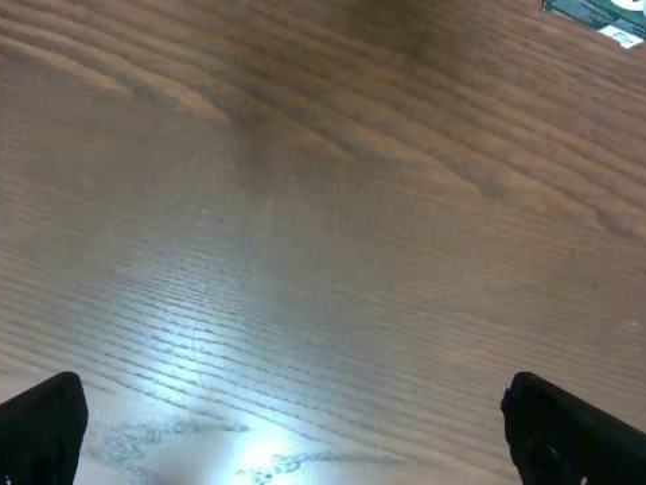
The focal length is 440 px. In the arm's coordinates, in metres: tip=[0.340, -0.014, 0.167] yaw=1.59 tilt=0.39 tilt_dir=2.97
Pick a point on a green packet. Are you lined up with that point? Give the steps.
Green packet: pixel (630, 20)
Where the gripper would land: (265, 278)
Gap right in the picture ≈ 0.206 m
Gap up in the picture ≈ 0.152 m
Picture right, in the arm's axes = (cos(yaw), sin(yaw)) = (cos(1.59), sin(1.59)) = (-0.019, 1.000)
Picture up, in the arm's axes = (-sin(yaw), cos(yaw)) = (-1.000, -0.019)
Move = gap right * picture right + gap up * picture up = 0.206 * (-0.019, 1.000) + 0.152 * (-1.000, -0.019) = (-0.156, 0.203) m
Target = tip + move = (0.340, -0.014) + (-0.156, 0.203) = (0.184, 0.189) m
Distance to move = sqrt((-0.156)^2 + 0.203^2) = 0.256 m
Lined up (within 0.02 m)? 0.256 >= 0.02, so no
